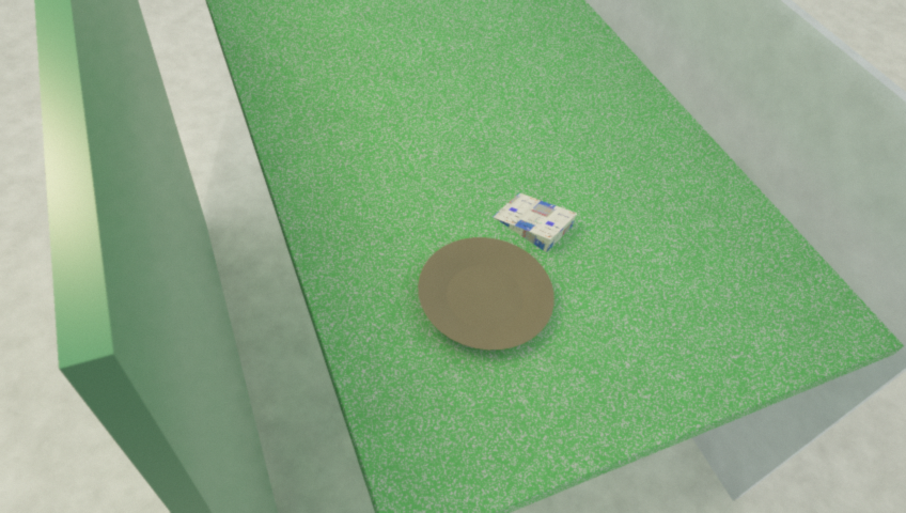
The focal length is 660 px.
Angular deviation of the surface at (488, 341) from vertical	68 degrees
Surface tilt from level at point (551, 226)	17 degrees
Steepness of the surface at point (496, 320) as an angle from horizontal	0 degrees
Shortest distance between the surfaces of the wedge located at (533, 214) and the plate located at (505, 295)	3.5 cm
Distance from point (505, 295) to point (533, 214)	16.2 cm
